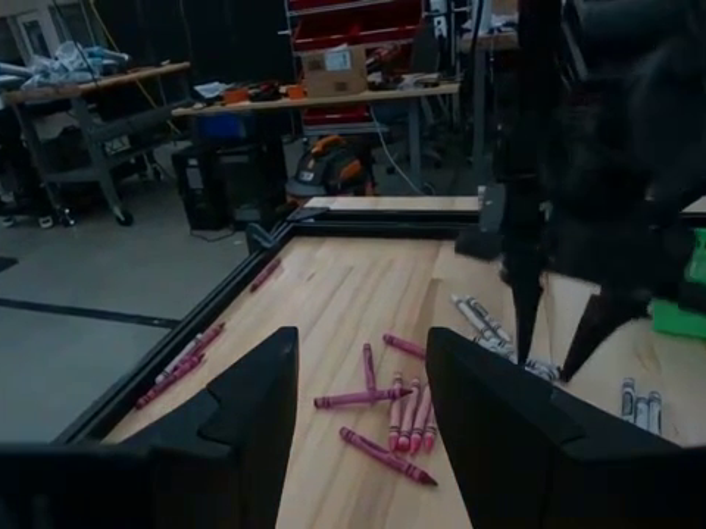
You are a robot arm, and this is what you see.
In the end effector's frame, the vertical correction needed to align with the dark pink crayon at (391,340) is 0.192 m down.
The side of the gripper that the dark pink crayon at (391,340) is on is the right.
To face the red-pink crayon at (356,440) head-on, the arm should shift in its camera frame down.
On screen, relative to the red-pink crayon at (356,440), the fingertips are higher.
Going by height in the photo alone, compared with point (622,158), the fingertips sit lower.
